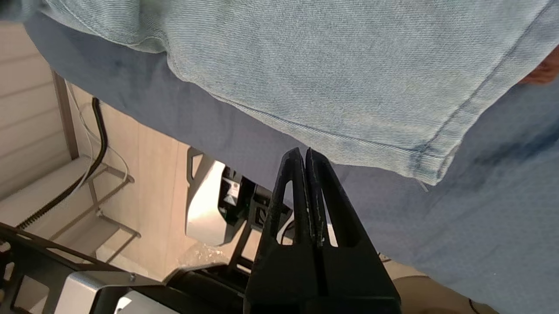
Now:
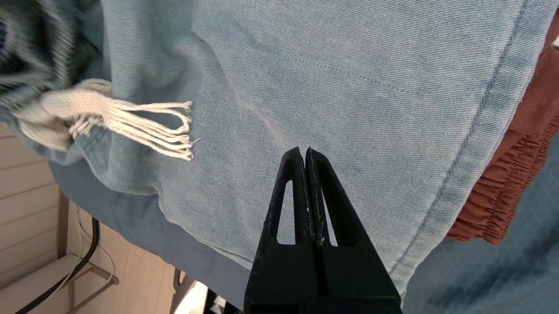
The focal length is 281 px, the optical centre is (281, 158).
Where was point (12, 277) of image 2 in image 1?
[33, 176]
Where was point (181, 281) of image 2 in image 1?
[194, 174]
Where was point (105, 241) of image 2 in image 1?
[114, 143]
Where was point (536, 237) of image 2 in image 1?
out of view
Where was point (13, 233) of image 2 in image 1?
[21, 136]
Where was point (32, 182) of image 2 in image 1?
[23, 82]
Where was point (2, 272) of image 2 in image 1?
[24, 172]
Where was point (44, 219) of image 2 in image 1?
[48, 122]
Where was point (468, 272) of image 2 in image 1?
[531, 126]
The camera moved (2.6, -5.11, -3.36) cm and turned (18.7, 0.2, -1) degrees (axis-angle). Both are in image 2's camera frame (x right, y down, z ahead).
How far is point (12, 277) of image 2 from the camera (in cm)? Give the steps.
Same point in image 1: (33, 176)
Lens distortion: small
With the camera's turn undone = (33, 176) rotated by (-18.7, -0.2, 1) degrees = (11, 269)
Parallax in y = 269 − 277 = -8 px, too small to triangulate
Depth ≈ 123.5 cm
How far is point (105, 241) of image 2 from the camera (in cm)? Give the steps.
Same point in image 1: (114, 143)
Lens distortion: small
With the camera's turn undone = (114, 143) rotated by (-18.7, -0.2, 1) degrees = (106, 234)
Parallax in y = 234 − 241 = -7 px, too small to triangulate
Depth ≈ 136.2 cm
